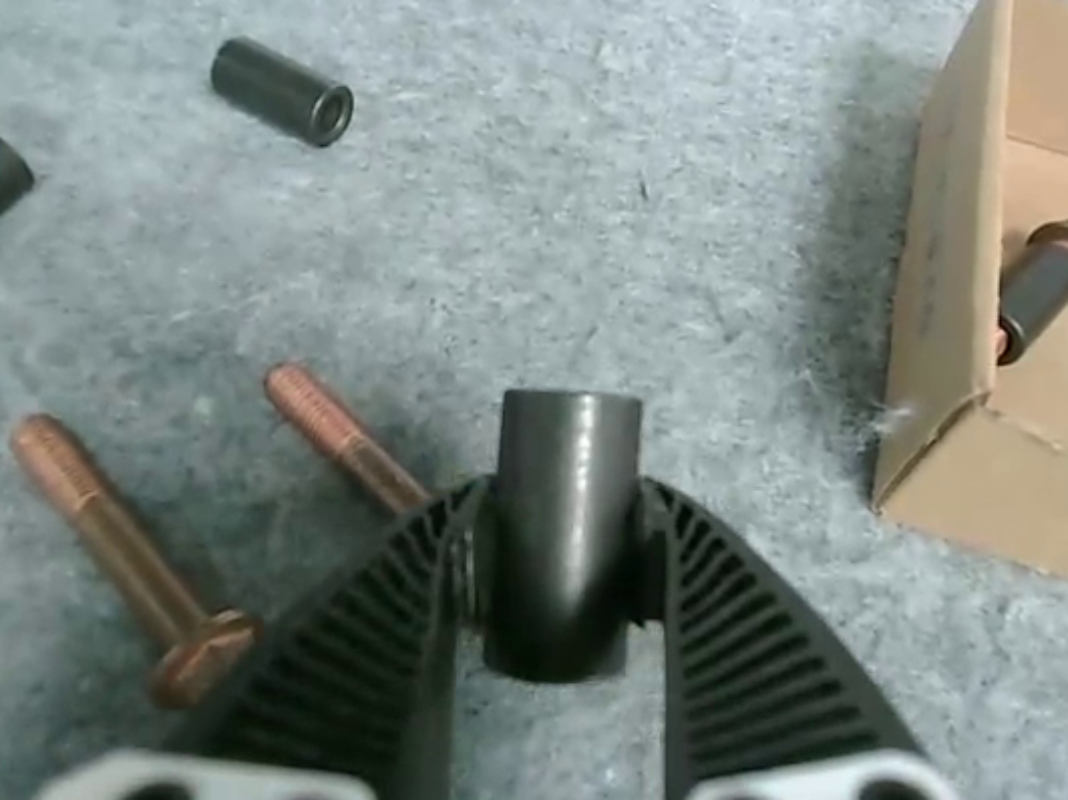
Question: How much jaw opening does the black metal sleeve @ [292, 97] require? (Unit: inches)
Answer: About 0.7in.

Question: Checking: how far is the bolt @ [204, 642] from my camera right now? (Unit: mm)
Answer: Approximately 156mm.

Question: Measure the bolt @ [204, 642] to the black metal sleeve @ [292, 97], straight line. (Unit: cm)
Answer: 14.2cm or so.

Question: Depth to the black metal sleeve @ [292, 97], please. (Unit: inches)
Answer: I'd estimate 9.4in.

